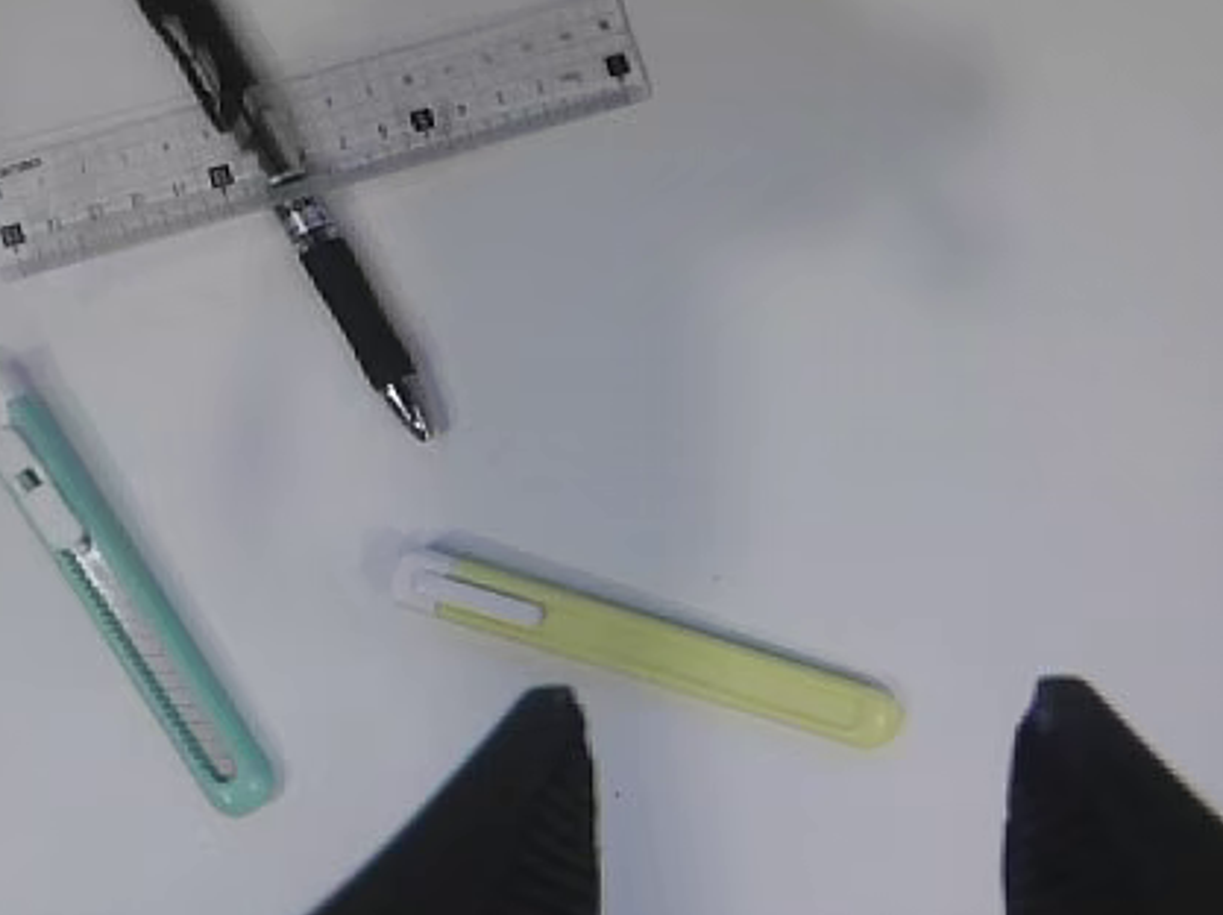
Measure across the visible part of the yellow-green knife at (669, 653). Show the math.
Real span ≈ 12.9 cm
Opposite edges: (397, 570), (899, 723)
Apparent span = √((899 − 397)² + (723 − 570)²) = 525 px
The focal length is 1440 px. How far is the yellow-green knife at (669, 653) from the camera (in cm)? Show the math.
Distance = focal length × real span ÷ apparent span = 1440 × 12.9 ÷ 525 = 35.4 cm
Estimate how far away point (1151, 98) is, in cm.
36.0
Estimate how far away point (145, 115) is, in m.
0.364
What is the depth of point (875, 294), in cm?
36.1
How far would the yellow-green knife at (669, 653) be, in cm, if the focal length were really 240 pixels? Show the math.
Distance = focal length × real span ÷ apparent span = 240 × 12.9 ÷ 525 = 5.9 cm
